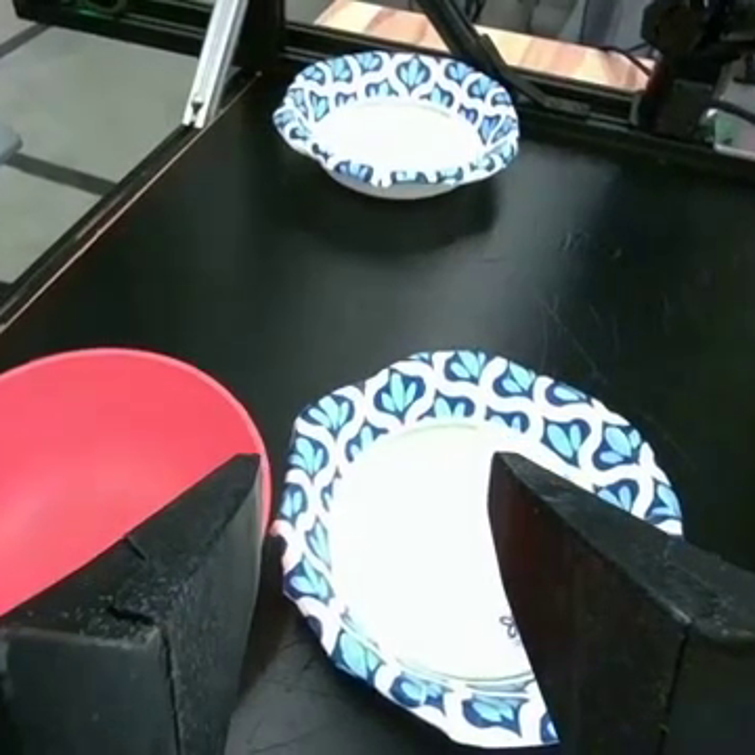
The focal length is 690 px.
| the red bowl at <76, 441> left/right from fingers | left by 0.131 metres |
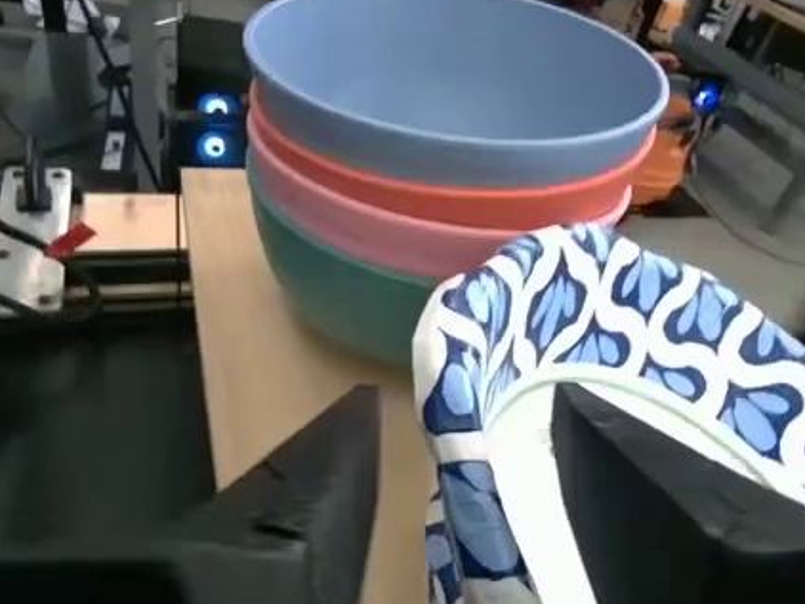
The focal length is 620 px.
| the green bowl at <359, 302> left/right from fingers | left by 0.032 metres |
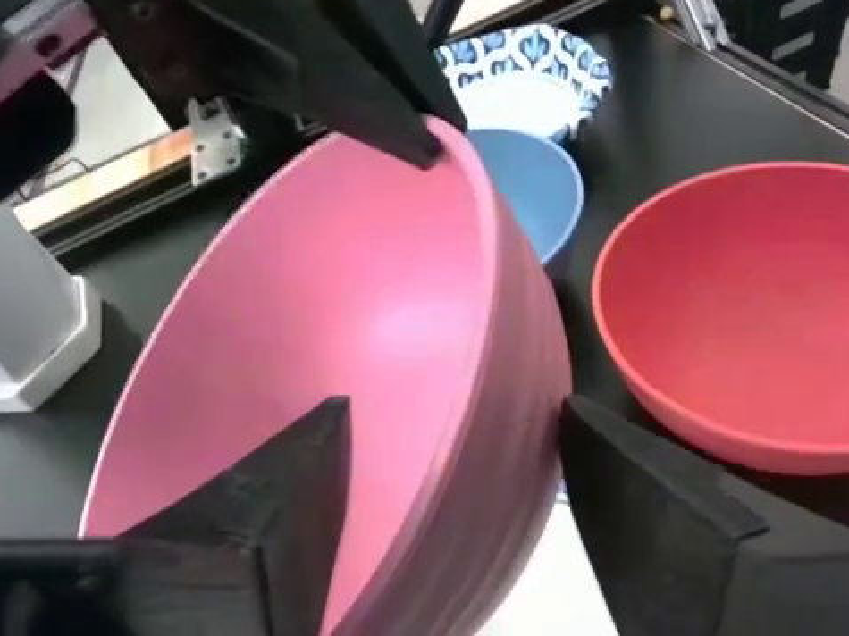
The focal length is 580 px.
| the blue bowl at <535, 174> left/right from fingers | right by 0.071 metres |
